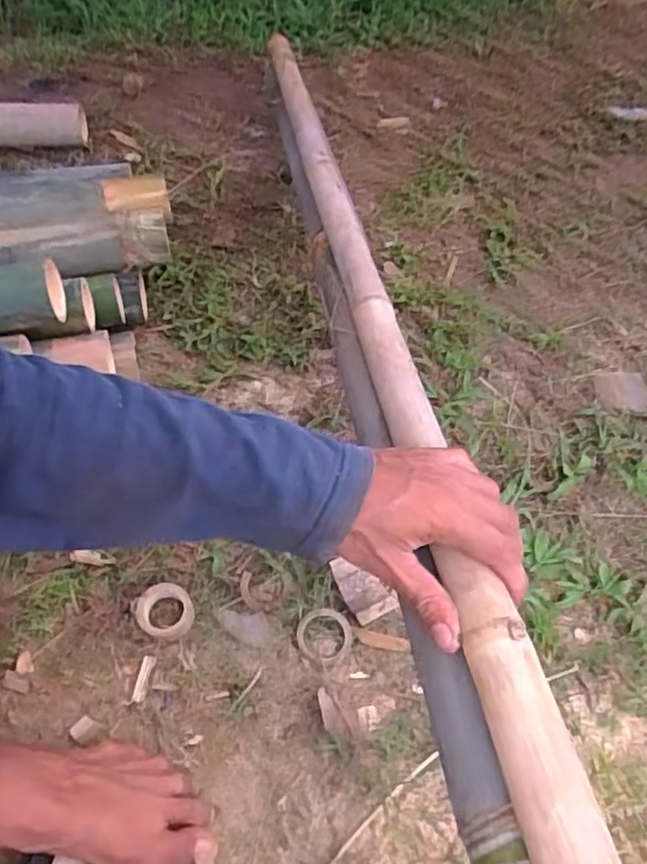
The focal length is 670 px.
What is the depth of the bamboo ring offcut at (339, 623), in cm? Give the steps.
Endpoints: (324, 608), (324, 667)
Real size ≈ 5.8 cm
Size in pixels = 667 - 608 = 59 px
Depth = focal length × real size / size in pixels = 670 × 5.8 / 59 = 65.9 cm
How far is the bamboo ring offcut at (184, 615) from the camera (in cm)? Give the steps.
Endpoints: (133, 612), (194, 612)
Real size ≈ 6.2 cm
Size in pixels = 194 - 133 = 61 px
Depth = focal length × real size / size in pixels = 670 × 6.2 / 61 = 68.1 cm
